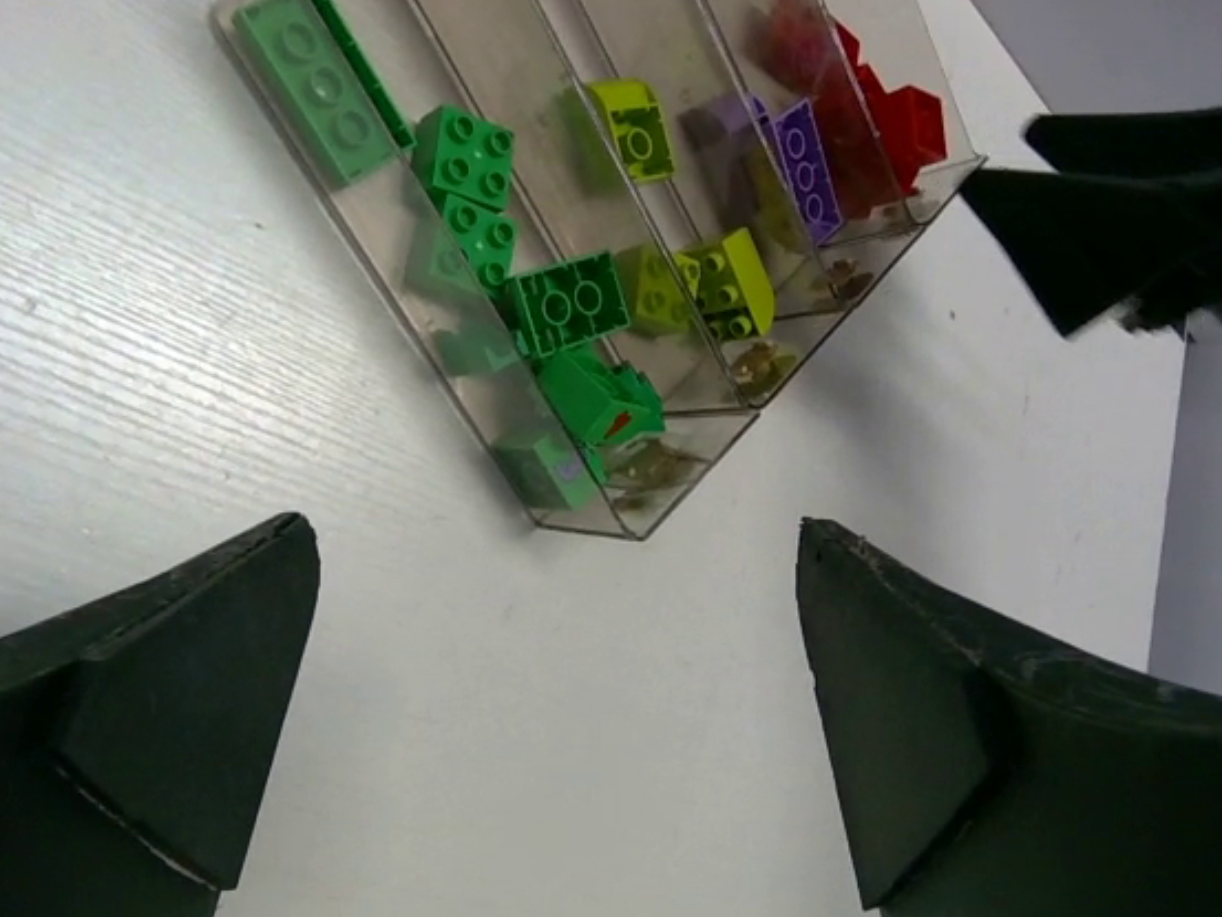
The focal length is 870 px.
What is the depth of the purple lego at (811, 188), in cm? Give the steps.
Real span ≈ 6.4 cm
Edge pixels: (790, 110), (825, 240)
Span in pixels = √((825 − 790)² + (240 − 110)²) = 135 px
Depth = focal length × real span ÷ span in pixels = 870 × 6.4 ÷ 135 = 41.2 cm
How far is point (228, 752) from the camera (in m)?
0.114
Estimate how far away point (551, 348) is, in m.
0.330
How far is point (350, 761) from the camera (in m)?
0.311
